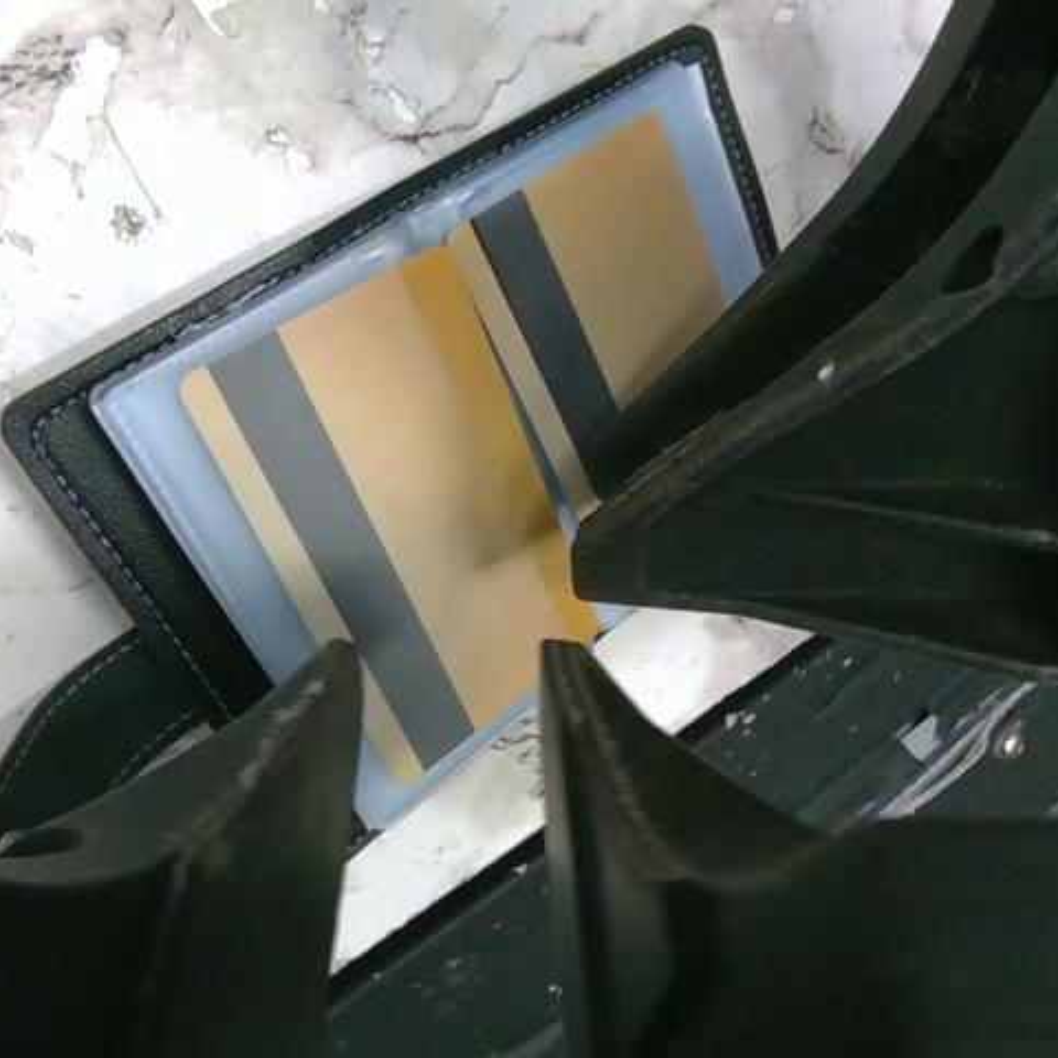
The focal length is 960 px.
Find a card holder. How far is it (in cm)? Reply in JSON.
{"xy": [300, 461], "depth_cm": 15.9}
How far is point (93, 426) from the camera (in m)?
0.144
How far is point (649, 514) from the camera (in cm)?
15.3
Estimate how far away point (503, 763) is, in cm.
20.8
